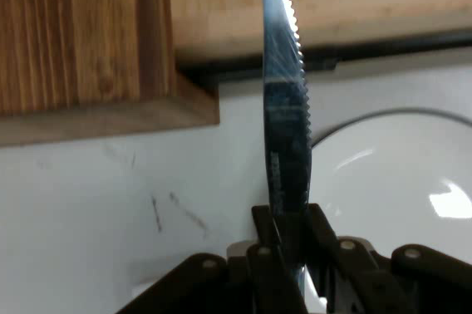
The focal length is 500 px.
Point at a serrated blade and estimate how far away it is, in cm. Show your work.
Position in the image: (286, 114)
Endpoints: (264, 96), (306, 94)
Size in pixels = sqrt((306 - 264)^2 + (96 - 94)^2) = 42 px
Real size ≈ 1.4 cm
Depth = focal length * real size / size in pixels = 500 * 1.4 / 42 = 16.7 cm
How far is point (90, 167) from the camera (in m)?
0.41
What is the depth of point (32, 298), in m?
0.42
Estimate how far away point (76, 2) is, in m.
0.26
